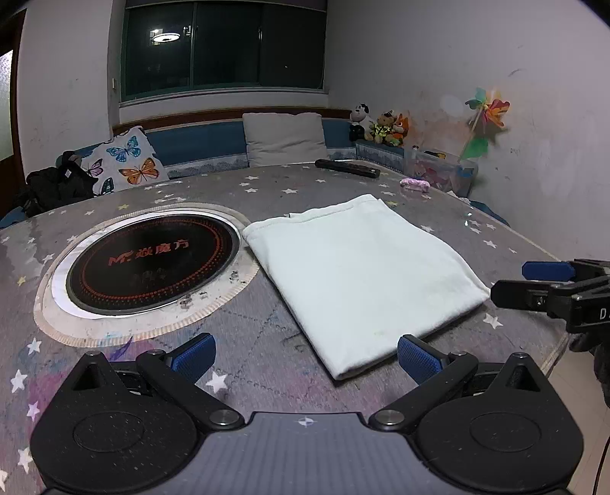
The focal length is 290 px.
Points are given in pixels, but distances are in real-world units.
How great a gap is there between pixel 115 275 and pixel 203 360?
230mm

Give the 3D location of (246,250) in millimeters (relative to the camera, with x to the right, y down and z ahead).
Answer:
(-70, -19, 326)

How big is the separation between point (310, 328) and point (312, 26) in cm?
333.8

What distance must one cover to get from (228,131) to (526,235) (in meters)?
2.02

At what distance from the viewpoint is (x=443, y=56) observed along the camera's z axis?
132.0 centimetres

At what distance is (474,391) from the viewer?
83mm

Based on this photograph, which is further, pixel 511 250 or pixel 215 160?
pixel 215 160

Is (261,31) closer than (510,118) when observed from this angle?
No

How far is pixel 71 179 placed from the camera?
3.586ft

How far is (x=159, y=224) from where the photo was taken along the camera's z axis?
39.3 centimetres

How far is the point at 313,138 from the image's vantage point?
1.93m

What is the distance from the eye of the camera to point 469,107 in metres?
1.33

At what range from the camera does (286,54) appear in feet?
7.61

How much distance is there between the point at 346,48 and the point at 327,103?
0.69 meters

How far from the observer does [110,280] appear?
0.876 feet

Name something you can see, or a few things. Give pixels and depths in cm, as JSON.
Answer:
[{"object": "round table", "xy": [267, 343], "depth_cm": 20.9}]

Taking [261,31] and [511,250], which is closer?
[511,250]

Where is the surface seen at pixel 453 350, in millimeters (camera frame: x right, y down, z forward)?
(122, 69, 204)
